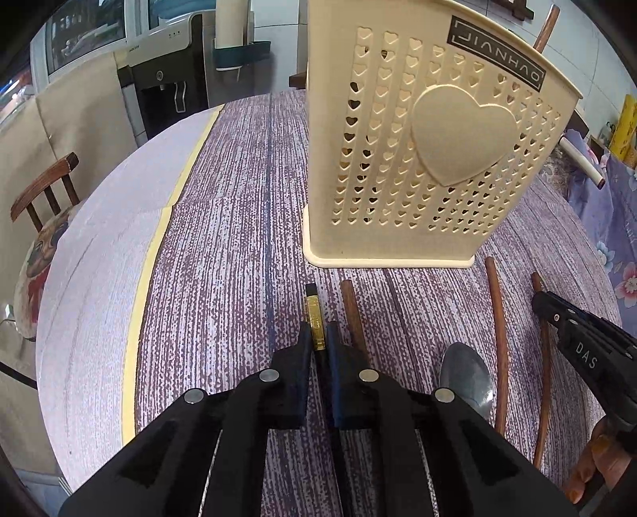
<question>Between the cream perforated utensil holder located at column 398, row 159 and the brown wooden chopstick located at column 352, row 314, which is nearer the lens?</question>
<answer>The cream perforated utensil holder is closer to the camera.</answer>
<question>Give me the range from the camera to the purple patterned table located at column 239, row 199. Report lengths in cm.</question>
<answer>19 cm, roughly.</answer>
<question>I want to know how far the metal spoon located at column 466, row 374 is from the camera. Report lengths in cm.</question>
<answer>About 10 cm from the camera.</answer>
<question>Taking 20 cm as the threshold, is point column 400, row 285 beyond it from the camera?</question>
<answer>no</answer>
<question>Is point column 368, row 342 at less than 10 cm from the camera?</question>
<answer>no</answer>
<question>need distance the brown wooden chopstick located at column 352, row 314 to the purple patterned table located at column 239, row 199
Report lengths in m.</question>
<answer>Roughly 0.13 m.</answer>
